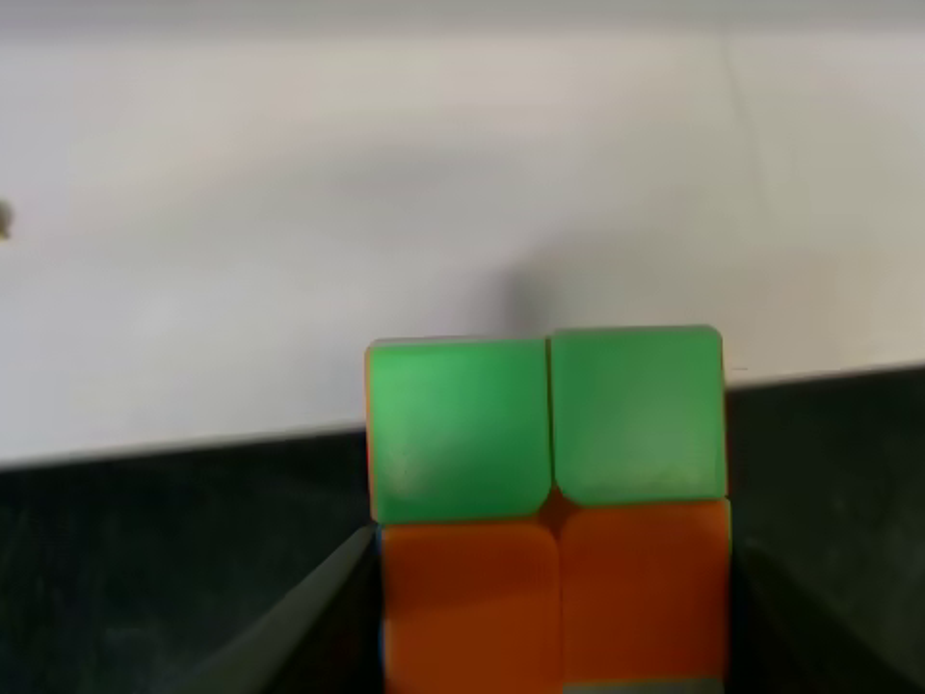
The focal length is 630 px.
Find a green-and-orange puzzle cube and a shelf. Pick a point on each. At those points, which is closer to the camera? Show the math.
Green-and-orange puzzle cube: pixel (540, 453), depth ≈ 8.2 cm
Shelf: pixel (523, 174), depth ≈ 22.6 cm
Depths: 8.2 < 22.6
Answer: green-and-orange puzzle cube
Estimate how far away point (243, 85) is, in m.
0.22
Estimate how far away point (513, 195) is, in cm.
22.3
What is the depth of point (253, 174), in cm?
21.0
